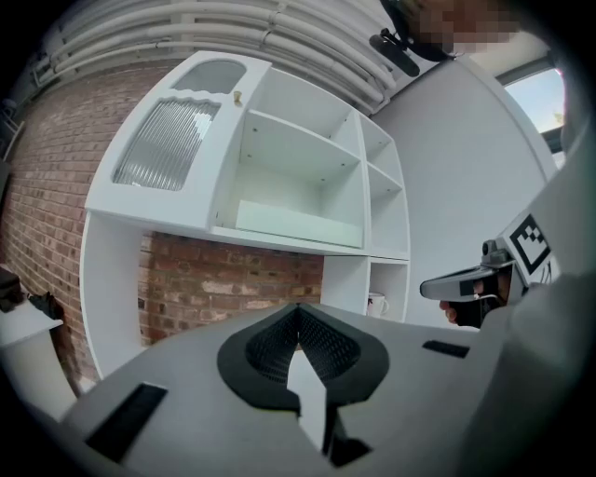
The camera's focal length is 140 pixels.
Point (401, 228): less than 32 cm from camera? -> nope
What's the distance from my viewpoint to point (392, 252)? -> about 45.0 cm
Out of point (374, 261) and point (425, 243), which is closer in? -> point (374, 261)
